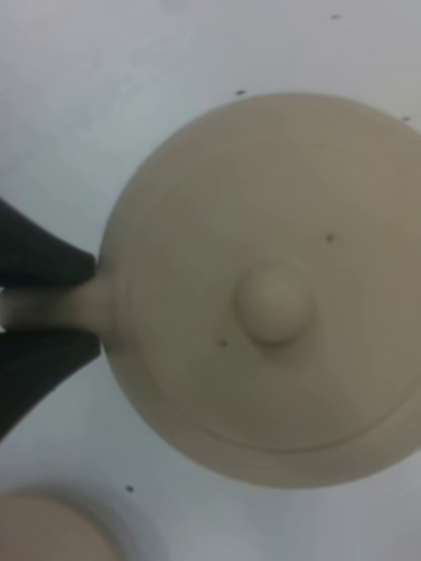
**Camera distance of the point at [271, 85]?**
The z-distance from the camera to the point at [271, 85] is 0.274m.

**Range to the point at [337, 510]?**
From the lens, the point at [337, 510] is about 0.290m away.

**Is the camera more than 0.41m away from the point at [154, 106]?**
No.

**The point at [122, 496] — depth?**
The scene depth at the point at [122, 496] is 0.287m.

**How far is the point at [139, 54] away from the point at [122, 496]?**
Measured point to point, the point at [139, 54] and the point at [122, 496] are 0.230m apart.

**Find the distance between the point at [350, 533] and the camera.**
From where the picture was taken, the point at [350, 533] is about 0.291m away.

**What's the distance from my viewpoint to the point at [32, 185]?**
Seen from the camera, the point at [32, 185] lies at a depth of 0.275m.

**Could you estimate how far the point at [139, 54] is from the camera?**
The estimated depth of the point at [139, 54] from the camera is 0.271m.

